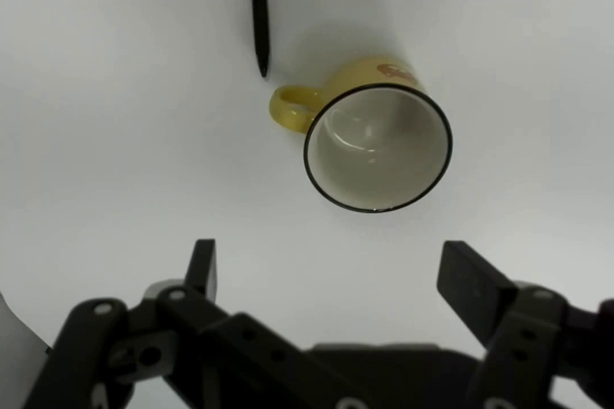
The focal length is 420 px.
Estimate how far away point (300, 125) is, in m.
0.293
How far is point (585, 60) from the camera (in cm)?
30.7
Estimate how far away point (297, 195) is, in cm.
41.8
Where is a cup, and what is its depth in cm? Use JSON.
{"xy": [370, 120], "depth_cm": 35.2}
